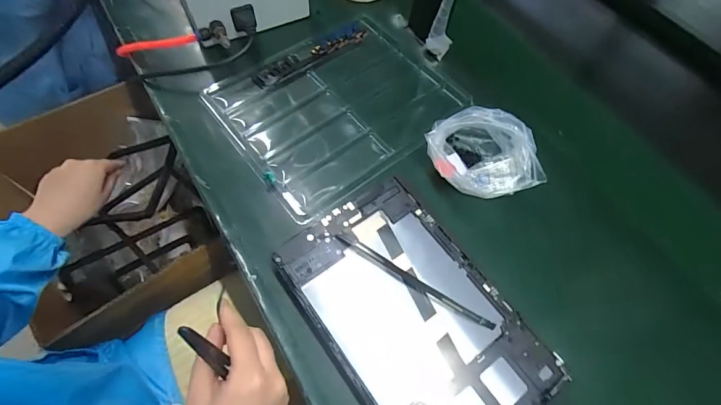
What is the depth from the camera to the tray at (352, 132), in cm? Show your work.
Edges: (252, 171), (420, 56)
True size across the line of sight ≈ 25.6 cm
Apparent size = √((420 − 252)² + (171 − 56)²) = 204 px
Focal length ≈ 370 px
Depth = focal length × true size ÷ apparent size = 370 × 25.6 ÷ 204 = 46.4 cm
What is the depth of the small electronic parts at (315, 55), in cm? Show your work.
Edges: (254, 84), (361, 27)
True size across the line of sight ≈ 16.7 cm
Apparent size = √((361 − 254)² + (84 − 27)²) = 121 px
Depth = focal length × true size ÷ apparent size = 370 × 16.7 ÷ 121 = 51.1 cm
